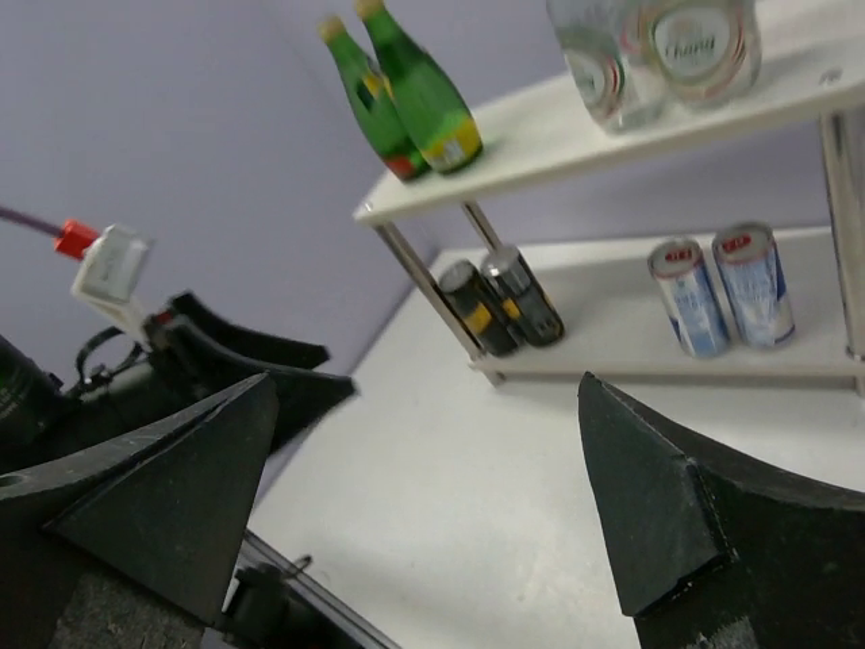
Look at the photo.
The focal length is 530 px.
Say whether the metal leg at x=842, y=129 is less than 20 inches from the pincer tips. Yes.
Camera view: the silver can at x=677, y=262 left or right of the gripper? Right, that's it.
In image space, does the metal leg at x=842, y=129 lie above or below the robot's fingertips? The metal leg at x=842, y=129 appears above the robot's fingertips in the picture.
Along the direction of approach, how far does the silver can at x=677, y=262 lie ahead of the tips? Estimated 296 millimeters.
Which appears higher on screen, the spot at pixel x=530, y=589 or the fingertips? In the image, the fingertips appear higher than the spot at pixel x=530, y=589.
